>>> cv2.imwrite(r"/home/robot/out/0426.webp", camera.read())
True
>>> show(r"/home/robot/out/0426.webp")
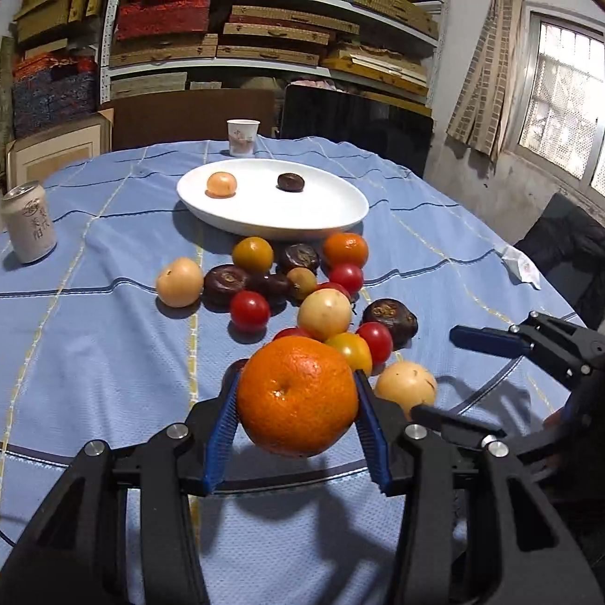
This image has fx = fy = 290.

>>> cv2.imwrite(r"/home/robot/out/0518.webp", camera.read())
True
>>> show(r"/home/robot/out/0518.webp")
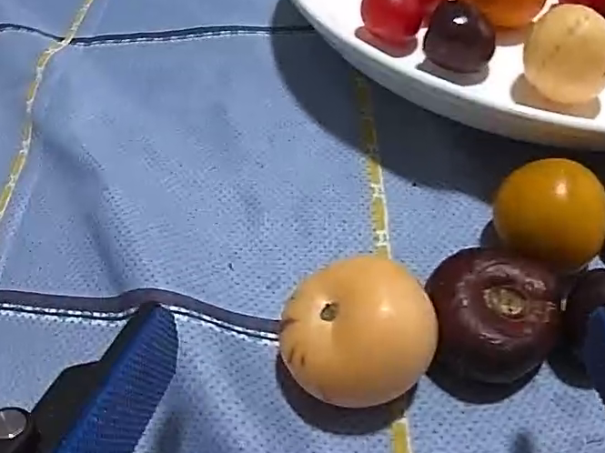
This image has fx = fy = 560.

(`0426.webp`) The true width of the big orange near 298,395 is 4.4 cm.
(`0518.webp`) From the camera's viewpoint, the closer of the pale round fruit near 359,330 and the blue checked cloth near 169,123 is the pale round fruit.
